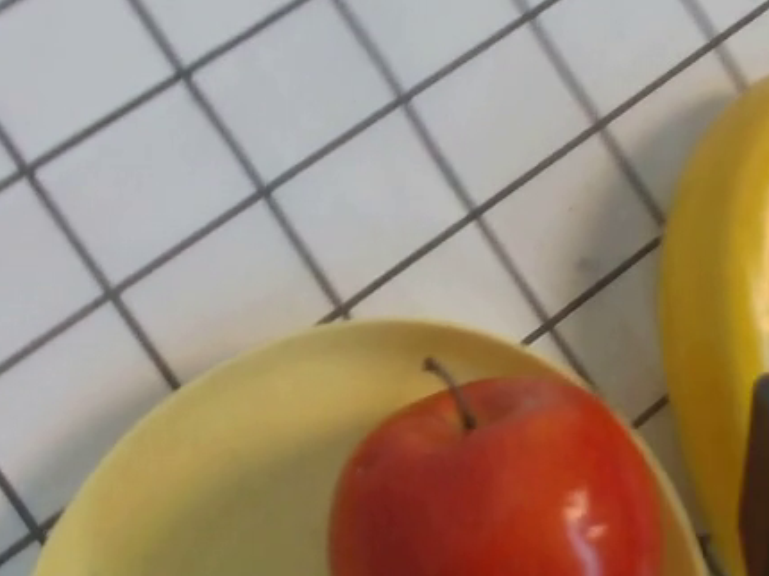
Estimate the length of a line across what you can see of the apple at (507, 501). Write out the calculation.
Real size ≈ 8.0 cm
Edge pixels: (333, 501), (657, 501)
Apparent size = 657 − 333 = 324 px
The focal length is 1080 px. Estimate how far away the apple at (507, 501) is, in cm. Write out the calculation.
Distance from the camera = focal length × real size / apparent size = 1080 × 8.0 / 324 = 26.7 cm
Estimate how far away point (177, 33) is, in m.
0.323
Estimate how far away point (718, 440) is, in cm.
30.1
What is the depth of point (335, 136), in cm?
33.3
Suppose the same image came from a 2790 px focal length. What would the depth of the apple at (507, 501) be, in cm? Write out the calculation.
Distance from the camera = focal length × real size / apparent size = 2790 × 8.0 / 324 = 68.9 cm
